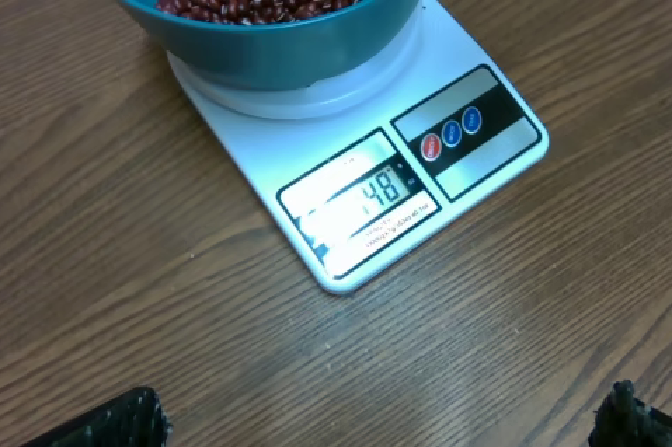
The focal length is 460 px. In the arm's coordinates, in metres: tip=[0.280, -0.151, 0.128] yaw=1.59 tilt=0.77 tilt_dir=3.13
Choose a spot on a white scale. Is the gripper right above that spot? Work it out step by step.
White scale: pixel (357, 182)
Going straight down, the gripper lands at: (377, 406)
Offset right in the picture: about -0.013 m
Offset up in the picture: about 0.111 m
Picture right, in the arm's axes = (cos(yaw), sin(yaw)) = (cos(1.59), sin(1.59)) = (-0.019, 1.000)
Picture up, in the arm's axes = (-sin(yaw), cos(yaw)) = (-1.000, -0.019)
Move = offset right * picture right + offset up * picture up = -0.013 * (-0.019, 1.000) + 0.111 * (-1.000, -0.019) = (-0.111, -0.015) m
Goal = tip + move = (0.280, -0.151) + (-0.111, -0.015) = (0.169, -0.166) m
Length of the move = sqrt((-0.111)^2 + (-0.015)^2) = 0.112 m
Lined up (within 0.02 m)? 0.112 >= 0.02, so no
